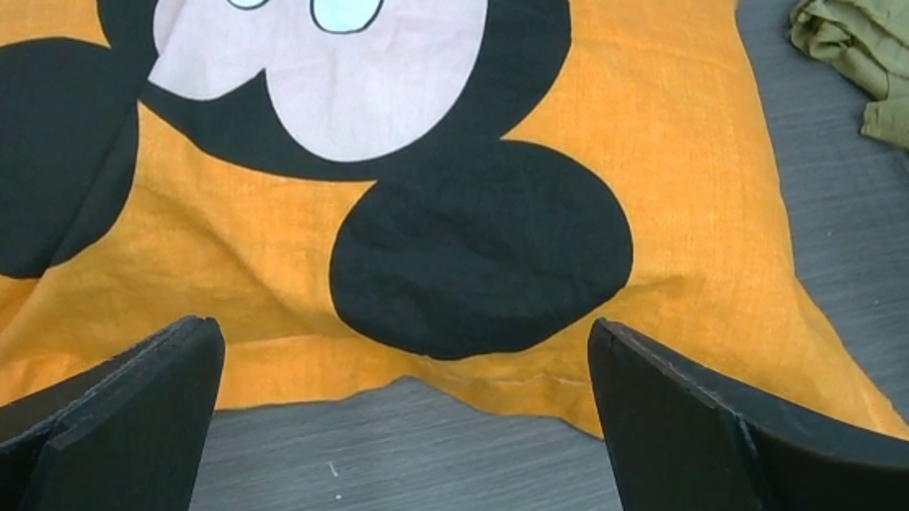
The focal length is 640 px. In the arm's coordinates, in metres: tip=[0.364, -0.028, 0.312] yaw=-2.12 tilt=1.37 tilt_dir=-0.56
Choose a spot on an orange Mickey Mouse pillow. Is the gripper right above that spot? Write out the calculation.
Orange Mickey Mouse pillow: at (678, 136)
Going straight down, the gripper lands at: (376, 501)
Gap right in the image ≈ 0.160 m
Gap up in the image ≈ 0.171 m
Image right, in the arm's axes = (cos(yaw), sin(yaw)) = (cos(-2.12), sin(-2.12)) = (-0.522, -0.853)
Image up, in the arm's axes = (-sin(yaw), cos(yaw)) = (0.853, -0.522)
Move = gap right × image right + gap up × image up = 0.160 × (-0.522, -0.853) + 0.171 × (0.853, -0.522) = (0.062, -0.226) m
Goal = tip + move = (0.364, -0.028) + (0.062, -0.226) = (0.426, -0.254) m
Distance to move = √(0.062² + (-0.226)²) = 0.234 m
Lined up (within 0.02 m)? 0.234 ≥ 0.02, so no
